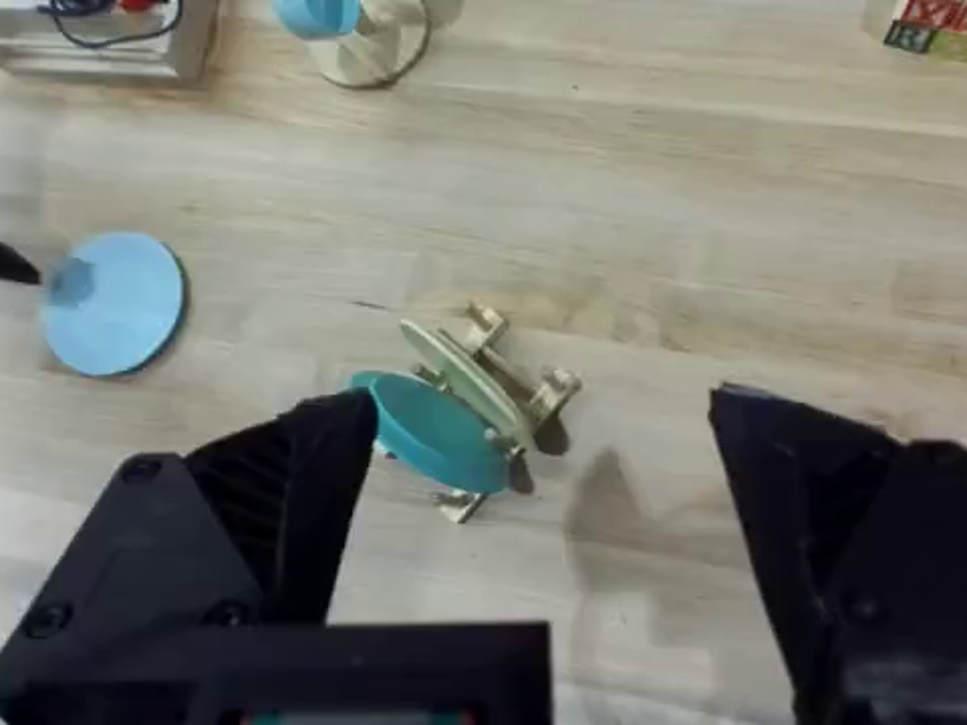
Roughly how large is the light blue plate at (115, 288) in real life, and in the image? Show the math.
True size ~ 11.7 cm
Edge pixels: (58, 358), (166, 250)
Apparent size = sqrt((166 - 58)**2 + (358 - 250)**2) = 153 px
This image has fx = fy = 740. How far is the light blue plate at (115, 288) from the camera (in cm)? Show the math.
Distance = focal length * true size / apparent size = 740 * 11.7 / 153 = 56.6 cm
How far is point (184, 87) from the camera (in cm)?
61.4
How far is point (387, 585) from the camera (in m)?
0.50
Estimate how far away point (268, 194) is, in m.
0.58
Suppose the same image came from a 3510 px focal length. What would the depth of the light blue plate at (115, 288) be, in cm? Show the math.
Distance = focal length * true size / apparent size = 3510 * 11.7 / 153 = 268.4 cm
